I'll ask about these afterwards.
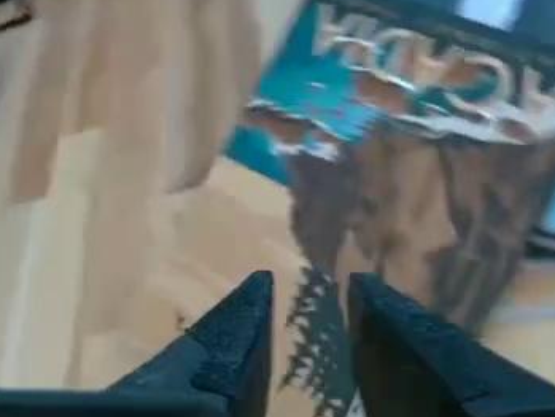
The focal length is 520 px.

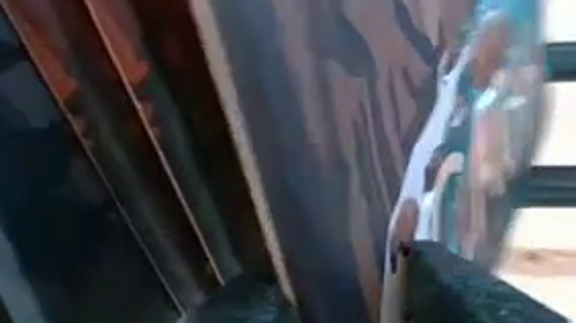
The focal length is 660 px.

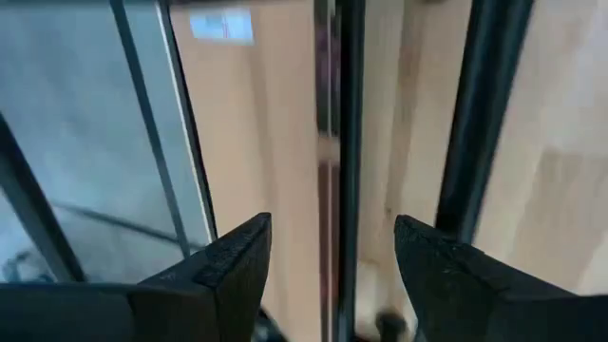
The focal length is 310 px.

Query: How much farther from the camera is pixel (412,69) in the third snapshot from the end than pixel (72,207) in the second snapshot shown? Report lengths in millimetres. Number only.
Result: 149
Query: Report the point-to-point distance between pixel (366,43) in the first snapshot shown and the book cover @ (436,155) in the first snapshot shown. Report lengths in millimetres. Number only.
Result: 70
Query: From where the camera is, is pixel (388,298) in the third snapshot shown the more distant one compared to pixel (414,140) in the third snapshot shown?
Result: yes
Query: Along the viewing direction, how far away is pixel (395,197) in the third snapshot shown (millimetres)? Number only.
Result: 228
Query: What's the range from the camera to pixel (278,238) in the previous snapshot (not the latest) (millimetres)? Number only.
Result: 85
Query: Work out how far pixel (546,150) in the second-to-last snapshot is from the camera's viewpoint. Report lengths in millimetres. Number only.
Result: 267
